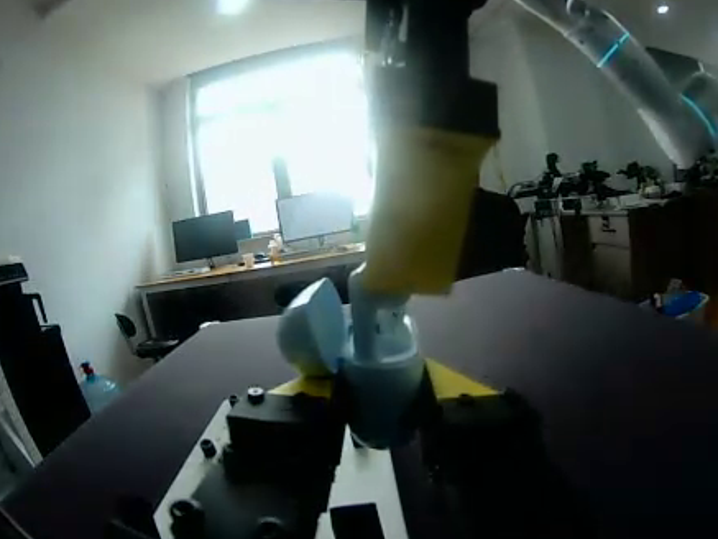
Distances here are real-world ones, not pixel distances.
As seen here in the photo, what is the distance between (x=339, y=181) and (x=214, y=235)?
106.4 cm

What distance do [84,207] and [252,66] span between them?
179.0cm

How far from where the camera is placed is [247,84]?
2.515 metres

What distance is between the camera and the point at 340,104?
254.6cm

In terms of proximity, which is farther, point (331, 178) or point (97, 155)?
point (331, 178)

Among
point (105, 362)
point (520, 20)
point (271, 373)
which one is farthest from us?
point (520, 20)

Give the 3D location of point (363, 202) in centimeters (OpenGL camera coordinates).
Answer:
(3.7, 52.4, -269.6)

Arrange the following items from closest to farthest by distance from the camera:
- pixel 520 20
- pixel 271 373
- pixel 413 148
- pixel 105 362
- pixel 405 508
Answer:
1. pixel 413 148
2. pixel 405 508
3. pixel 271 373
4. pixel 105 362
5. pixel 520 20

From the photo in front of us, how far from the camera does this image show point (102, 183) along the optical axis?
1825 millimetres

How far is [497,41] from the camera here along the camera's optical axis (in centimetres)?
231.9

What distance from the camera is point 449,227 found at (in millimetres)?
70

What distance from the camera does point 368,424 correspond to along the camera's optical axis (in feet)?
0.328

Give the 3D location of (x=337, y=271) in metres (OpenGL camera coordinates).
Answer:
(-0.138, -0.017, -2.234)

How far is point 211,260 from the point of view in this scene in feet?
8.332

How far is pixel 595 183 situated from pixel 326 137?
1.991 m

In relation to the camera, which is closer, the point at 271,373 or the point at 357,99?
the point at 271,373

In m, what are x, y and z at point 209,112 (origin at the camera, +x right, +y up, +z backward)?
(-1.318, 1.312, -2.565)

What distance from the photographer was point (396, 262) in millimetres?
74

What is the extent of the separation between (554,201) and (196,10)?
2687 mm

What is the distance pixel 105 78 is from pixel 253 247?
1.821m

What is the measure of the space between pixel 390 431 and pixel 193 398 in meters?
0.337

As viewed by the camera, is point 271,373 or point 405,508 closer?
point 405,508

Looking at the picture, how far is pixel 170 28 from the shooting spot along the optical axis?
1.712 m
